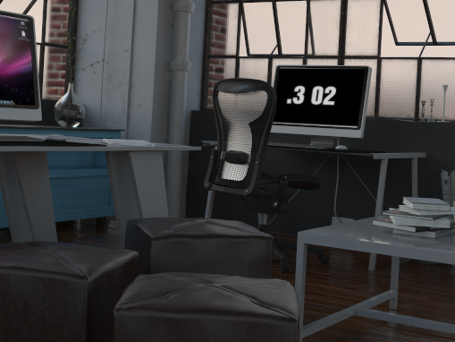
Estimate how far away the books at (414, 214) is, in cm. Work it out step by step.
Opposite edges: (382, 212), (454, 215)
Physical size ≈ 27.2 cm
Apparent size = sqrt((454 - 382)^2 + (215 - 212)^2) = 72 px
Focal length ≈ 790 px
Depth = focal length * physical size / apparent size = 790 * 27.2 / 72 = 298.4 cm
